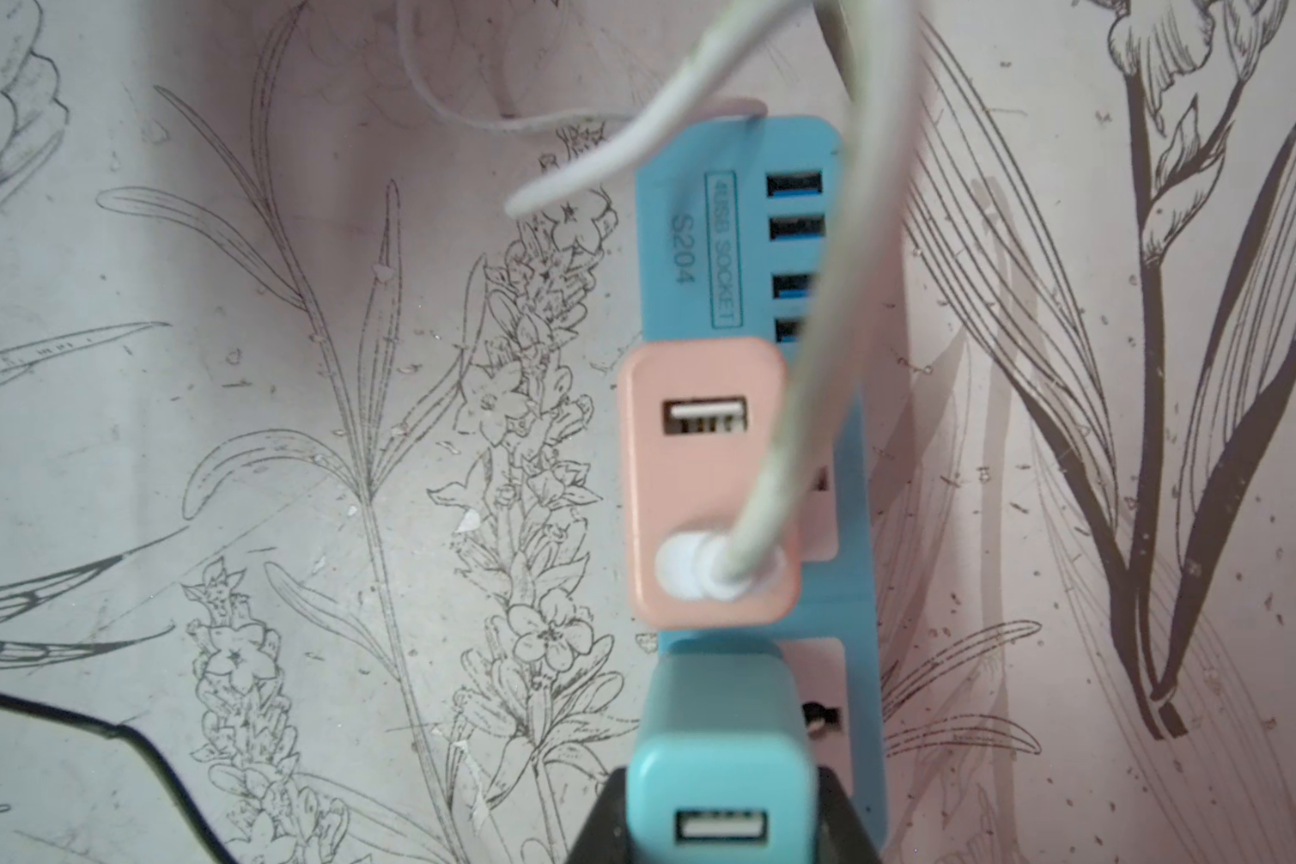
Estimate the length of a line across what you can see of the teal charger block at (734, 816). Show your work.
Real span ≈ 2.5 cm
Edge pixels: (626, 815), (817, 817)
Span in pixels = √((817 - 626)² + (817 - 815)²) = 191 px
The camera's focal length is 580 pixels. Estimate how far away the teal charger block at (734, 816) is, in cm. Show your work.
Depth = focal length × real span / span in pixels = 580 × 2.5 / 191 = 7.6 cm
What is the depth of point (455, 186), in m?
0.163
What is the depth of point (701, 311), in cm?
12.2
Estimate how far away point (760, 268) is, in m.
0.121
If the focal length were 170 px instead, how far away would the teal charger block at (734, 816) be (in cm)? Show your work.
Depth = focal length × real span / span in pixels = 170 × 2.5 / 191 = 2.2 cm
